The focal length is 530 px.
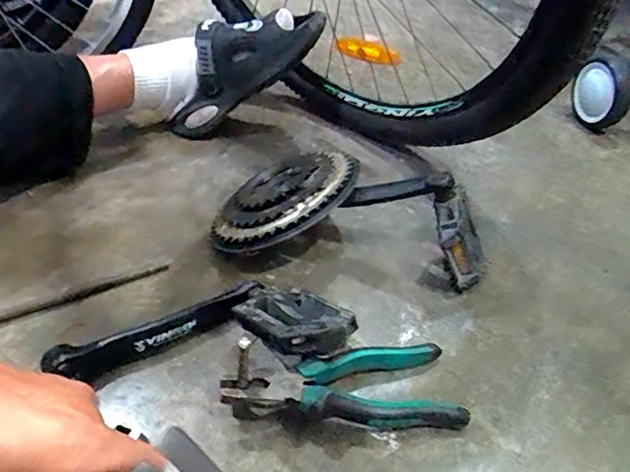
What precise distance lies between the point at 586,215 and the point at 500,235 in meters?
0.128

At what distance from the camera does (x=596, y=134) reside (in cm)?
83.7

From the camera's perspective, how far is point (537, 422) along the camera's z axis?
0.432 metres

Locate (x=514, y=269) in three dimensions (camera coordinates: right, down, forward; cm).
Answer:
(21.6, 3.6, 56.9)

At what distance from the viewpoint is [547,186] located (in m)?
0.713

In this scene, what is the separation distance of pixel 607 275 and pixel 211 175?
1.575 feet

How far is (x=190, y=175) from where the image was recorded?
67.9 cm

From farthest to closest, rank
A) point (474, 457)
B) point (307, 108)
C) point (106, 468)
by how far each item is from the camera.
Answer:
point (307, 108), point (474, 457), point (106, 468)

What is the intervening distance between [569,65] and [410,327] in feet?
0.967

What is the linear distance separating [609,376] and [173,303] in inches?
16.02

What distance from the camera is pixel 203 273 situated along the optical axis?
1.796 feet

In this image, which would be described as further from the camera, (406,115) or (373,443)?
(406,115)

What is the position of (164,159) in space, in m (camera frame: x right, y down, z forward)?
(-0.203, -0.103, 0.707)

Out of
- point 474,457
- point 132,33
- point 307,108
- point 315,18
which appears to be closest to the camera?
point 474,457

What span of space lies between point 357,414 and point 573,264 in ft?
1.088

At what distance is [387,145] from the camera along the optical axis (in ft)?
2.533

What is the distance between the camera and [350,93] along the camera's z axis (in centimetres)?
76.9

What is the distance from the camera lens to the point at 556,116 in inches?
34.36

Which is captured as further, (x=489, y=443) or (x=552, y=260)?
(x=552, y=260)

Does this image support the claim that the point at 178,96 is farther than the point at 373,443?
Yes

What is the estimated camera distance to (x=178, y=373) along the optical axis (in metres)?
0.452

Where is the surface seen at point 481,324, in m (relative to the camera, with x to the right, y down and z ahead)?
(0.160, 0.086, 0.507)

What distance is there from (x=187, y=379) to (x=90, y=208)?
0.262 meters
